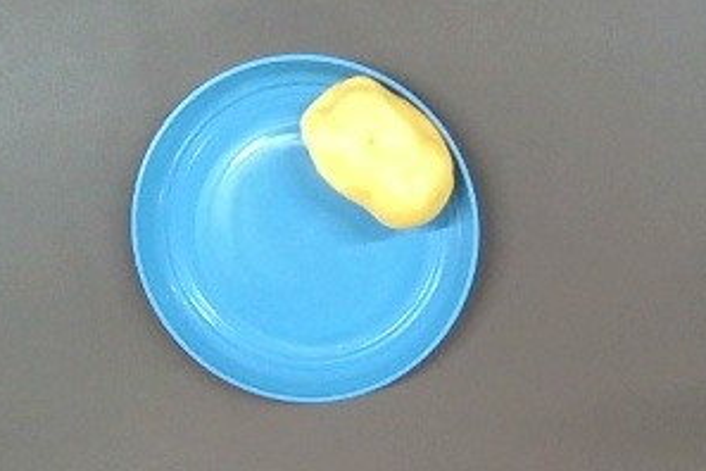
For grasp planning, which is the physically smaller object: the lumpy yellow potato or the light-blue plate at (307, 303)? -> The lumpy yellow potato.
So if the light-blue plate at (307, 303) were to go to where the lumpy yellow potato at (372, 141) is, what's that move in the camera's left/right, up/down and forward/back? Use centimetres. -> Right: 4.2 centimeters; up: 8.1 centimeters; back: 7.2 centimeters.
